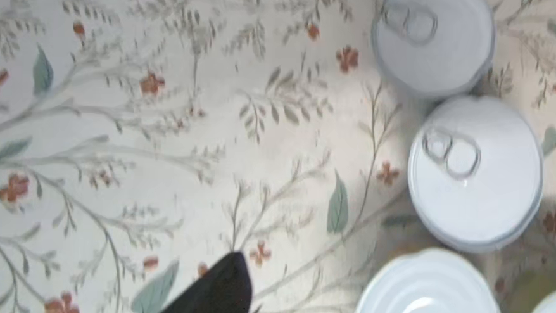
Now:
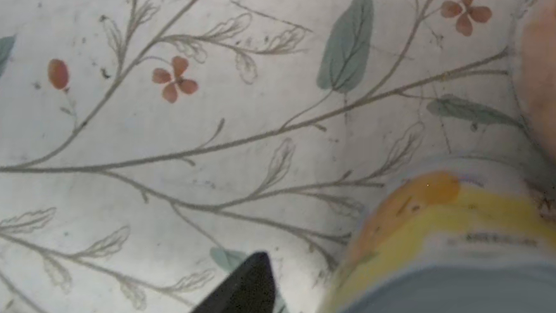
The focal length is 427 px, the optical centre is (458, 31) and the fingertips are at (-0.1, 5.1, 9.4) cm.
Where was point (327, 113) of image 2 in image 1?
[334, 245]
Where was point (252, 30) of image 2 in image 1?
[292, 216]
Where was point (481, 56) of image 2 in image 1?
[399, 192]
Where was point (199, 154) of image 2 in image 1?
[278, 287]
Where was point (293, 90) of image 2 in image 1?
[316, 239]
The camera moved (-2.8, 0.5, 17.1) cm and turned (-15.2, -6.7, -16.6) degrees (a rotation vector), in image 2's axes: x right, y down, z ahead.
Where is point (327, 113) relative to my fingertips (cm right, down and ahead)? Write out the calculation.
In image 1: (334, 245)
Lens distortion: small, but non-square pixels can throw off triangulation
Depth ≈ 12.6 cm
Right of the camera ≈ -3.9 cm
Down from the camera ≈ 2.2 cm
Offset = (right, down, depth) - fingertips = (-3.9, 2.2, 12.6) - (-0.1, 5.1, 9.4) = (-3.8, -2.9, 3.2) cm
Is that point where the fingertips would close? no
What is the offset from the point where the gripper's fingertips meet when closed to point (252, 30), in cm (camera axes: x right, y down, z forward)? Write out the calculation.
In image 1: (292, 216)
Lens distortion: small
With the camera's turn undone = (292, 216) rotated by (15.2, 6.7, 16.6) degrees = (329, 48)
Disparity in x = 329 - 252 = 77 px
Pixels from centre = 329 - 458 = -129 px
Depth = (focal length × move right - pixels from centre × move ahead) / disparity = (427 × (-2.8) - (-129) × 17.1) / 77 = (-1195.6 - (-2205.9)) / 77 = 1010.3 / 77 = 13.1 cm
Right of the camera = (x - centre x) × depth / focal length = (252 - 458) × 13.1 / 427 = -6.3 cm
Down from the camera = (y - centre y) × depth / focal length = (30 - 31) × 13.1 / 427 = 0.0 cm
Offset = (right, down, depth) - fingertips = (-6.3, 0.0, 13.1) - (-0.1, 5.1, 9.4) = (-6.2, -5.1, 3.7) cm
Is that point where the fingertips would close? no
